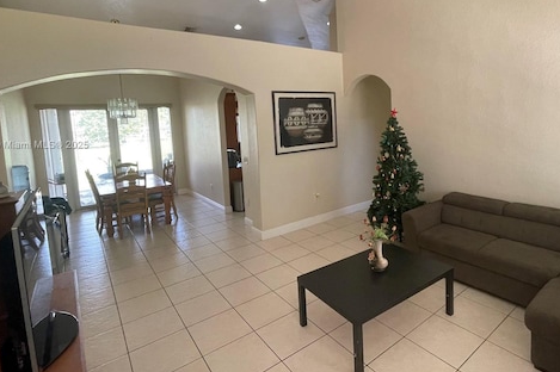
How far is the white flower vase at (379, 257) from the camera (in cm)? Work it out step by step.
Edges: (374, 240), (382, 271)
Real size ≈ 27.3 cm
Apparent size = √((382 − 374)² + (271 − 240)²) = 32 px
Focal length ≈ 310 px
Depth = focal length × real size / apparent size = 310 × 27.3 / 32 = 264.5 cm
